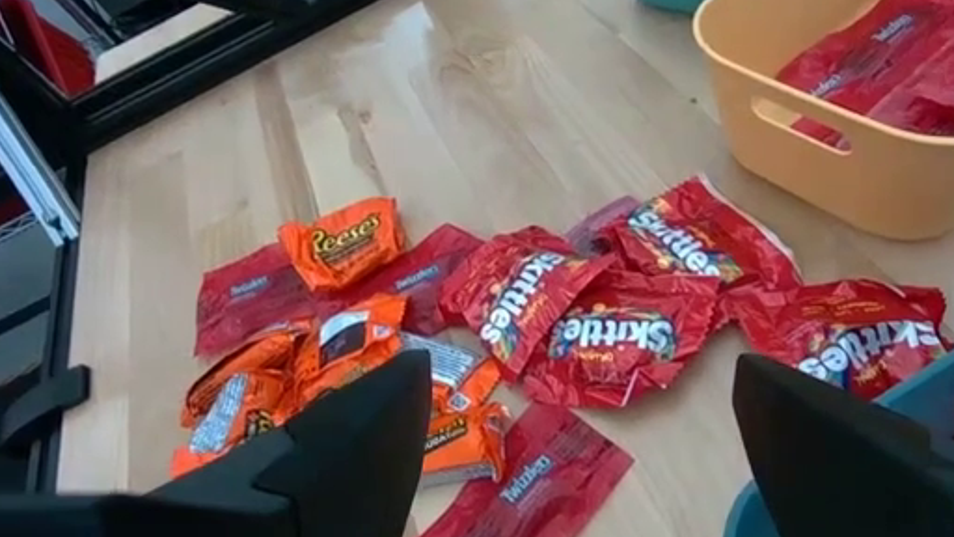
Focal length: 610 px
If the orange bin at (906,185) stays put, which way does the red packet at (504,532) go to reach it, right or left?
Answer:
Right
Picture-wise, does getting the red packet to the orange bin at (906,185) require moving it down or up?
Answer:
Up
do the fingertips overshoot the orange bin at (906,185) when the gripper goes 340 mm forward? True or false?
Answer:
True
